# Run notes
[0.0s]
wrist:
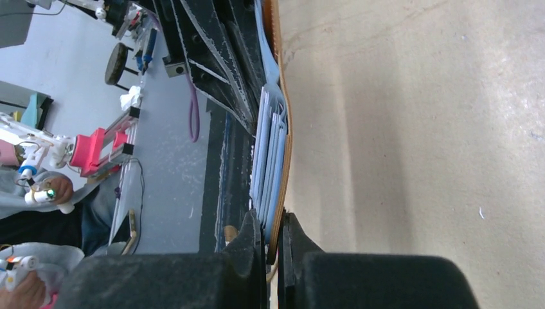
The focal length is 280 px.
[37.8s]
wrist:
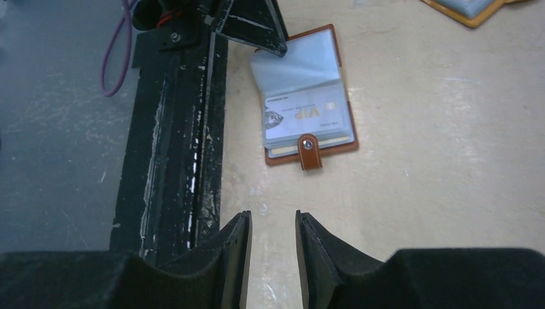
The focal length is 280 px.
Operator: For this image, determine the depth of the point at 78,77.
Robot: 0.463 m
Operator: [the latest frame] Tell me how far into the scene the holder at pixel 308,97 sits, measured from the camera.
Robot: 0.316 m
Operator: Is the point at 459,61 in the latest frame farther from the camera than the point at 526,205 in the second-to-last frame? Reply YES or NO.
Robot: YES
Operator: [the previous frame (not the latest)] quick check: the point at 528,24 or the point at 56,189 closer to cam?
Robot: the point at 528,24
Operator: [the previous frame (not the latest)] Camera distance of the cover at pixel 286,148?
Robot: 0.119 m
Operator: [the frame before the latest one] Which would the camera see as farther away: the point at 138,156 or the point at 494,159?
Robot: the point at 138,156
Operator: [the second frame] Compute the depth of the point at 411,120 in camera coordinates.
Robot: 0.289 m
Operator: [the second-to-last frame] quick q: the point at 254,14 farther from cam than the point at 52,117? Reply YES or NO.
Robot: NO
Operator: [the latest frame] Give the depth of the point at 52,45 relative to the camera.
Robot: 0.517 m
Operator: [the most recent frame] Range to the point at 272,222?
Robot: 0.301 m
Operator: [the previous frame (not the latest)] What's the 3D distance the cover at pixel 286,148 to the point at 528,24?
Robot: 0.195 m
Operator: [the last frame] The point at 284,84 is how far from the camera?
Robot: 0.334 m
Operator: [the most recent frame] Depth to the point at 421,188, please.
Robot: 0.267 m
